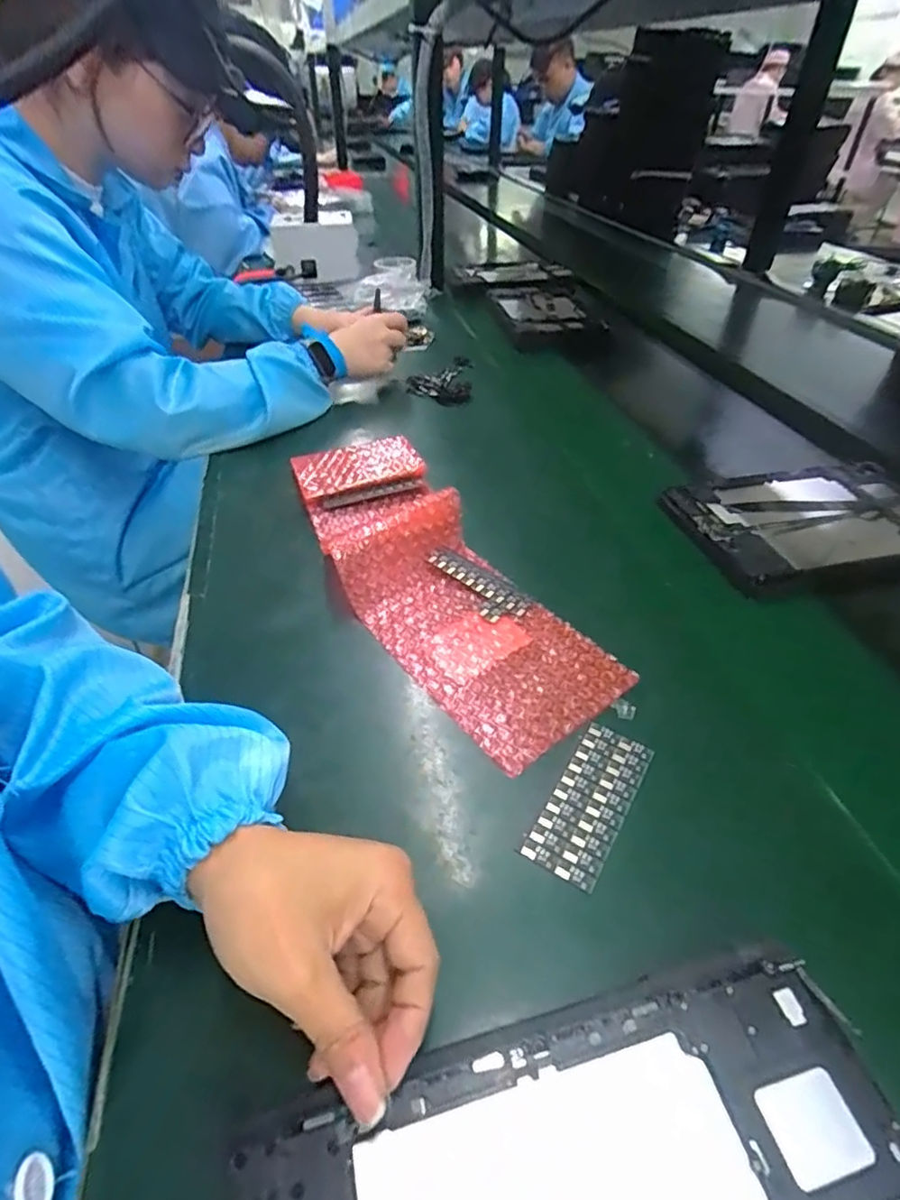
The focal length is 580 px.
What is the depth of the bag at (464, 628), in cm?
47.7
